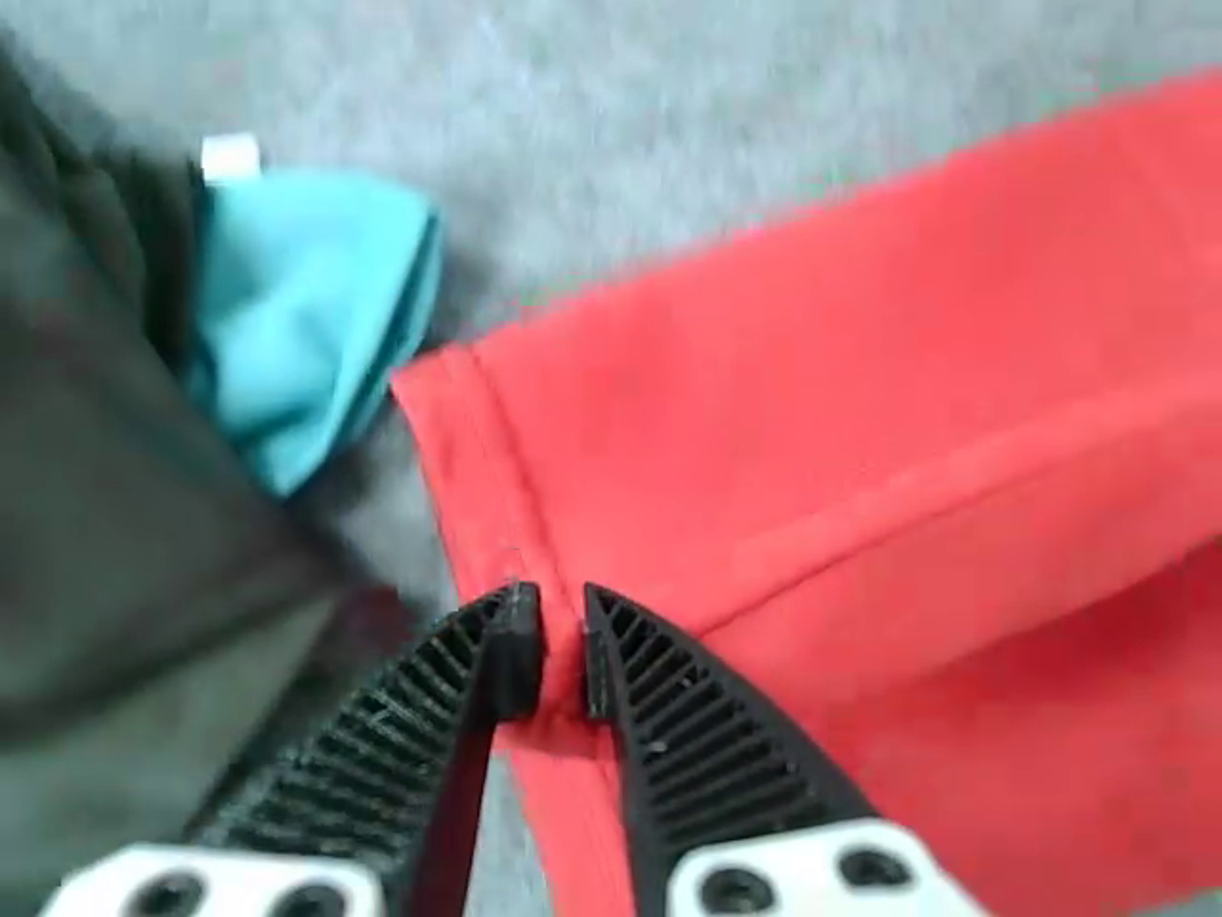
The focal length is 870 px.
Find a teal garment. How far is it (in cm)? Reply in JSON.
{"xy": [308, 316], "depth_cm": 19.6}
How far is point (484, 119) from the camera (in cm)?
20.7
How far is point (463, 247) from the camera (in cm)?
20.4
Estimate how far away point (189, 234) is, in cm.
20.0
